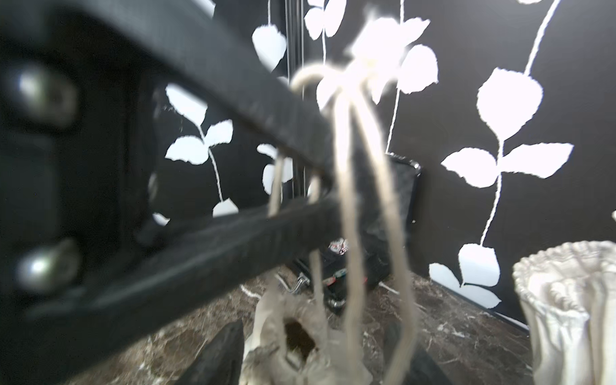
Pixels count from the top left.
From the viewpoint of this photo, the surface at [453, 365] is 347 millimeters away.
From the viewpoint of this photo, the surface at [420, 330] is 400 millimeters away.
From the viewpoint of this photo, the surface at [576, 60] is 311 millimeters away.
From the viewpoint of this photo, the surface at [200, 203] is 601 millimeters away.
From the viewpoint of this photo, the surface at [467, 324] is 410 millimeters away.
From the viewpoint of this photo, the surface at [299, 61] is 669 millimeters away.
